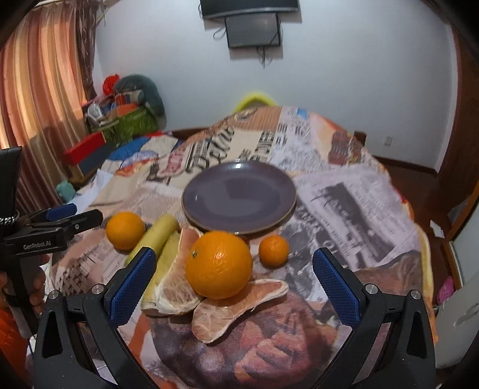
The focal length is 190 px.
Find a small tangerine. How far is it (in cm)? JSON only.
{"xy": [273, 250], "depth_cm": 20.3}
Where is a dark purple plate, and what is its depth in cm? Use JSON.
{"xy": [239, 197], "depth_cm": 32.1}
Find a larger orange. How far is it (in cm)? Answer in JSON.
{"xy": [219, 265], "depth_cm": 14.3}
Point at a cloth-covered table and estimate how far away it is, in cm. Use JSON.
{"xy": [344, 191], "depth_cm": 30.8}
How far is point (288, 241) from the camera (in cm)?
23.7
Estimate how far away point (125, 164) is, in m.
0.857
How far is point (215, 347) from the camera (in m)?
0.133
